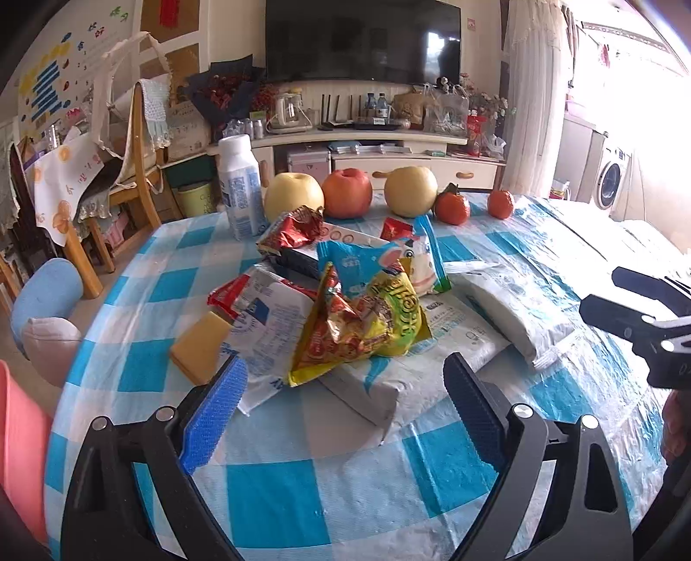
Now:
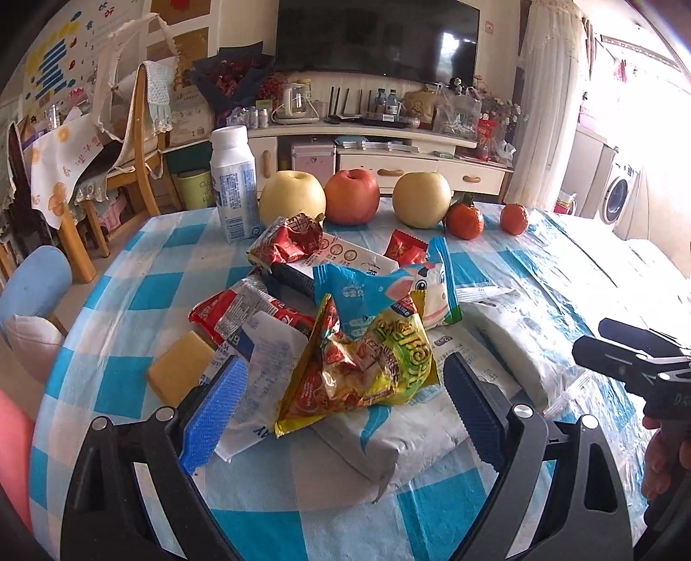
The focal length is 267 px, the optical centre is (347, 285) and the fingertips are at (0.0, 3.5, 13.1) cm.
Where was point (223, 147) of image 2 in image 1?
[230, 154]
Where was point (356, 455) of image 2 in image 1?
[361, 400]
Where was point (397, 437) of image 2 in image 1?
[397, 379]
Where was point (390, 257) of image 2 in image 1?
[383, 239]
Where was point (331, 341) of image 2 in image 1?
[334, 294]
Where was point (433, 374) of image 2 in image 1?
[425, 329]
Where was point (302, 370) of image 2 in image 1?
[311, 325]
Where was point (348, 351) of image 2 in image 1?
[348, 304]
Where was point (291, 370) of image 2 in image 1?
[301, 328]
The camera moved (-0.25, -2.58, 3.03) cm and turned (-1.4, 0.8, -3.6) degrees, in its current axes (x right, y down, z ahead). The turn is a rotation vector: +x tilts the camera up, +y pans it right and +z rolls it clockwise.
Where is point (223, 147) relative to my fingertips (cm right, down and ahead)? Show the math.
Same point in image 1: (230, 154)
Lens distortion: too large to triangulate
Estimated depth ≈ 23.1 cm
Right of the camera ≈ -13.0 cm
Down from the camera ≈ -14.5 cm
Offset = (right, down, depth) − fingertips = (-13.0, -14.5, 23.1) − (0.0, 3.5, 13.1) = (-13.0, -18.0, 10.0) cm
Between the fingers? no
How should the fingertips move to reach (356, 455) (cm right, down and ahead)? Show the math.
Same point in image 1: (361, 400)
Lens distortion: too large to triangulate
Estimated depth ≈ 12.6 cm
Right of the camera ≈ 0.5 cm
Down from the camera ≈ 9.4 cm
Offset = (right, down, depth) − fingertips = (0.5, 9.4, 12.6) − (0.0, 3.5, 13.1) = (0.5, 5.9, -0.5) cm
Between the fingers? no
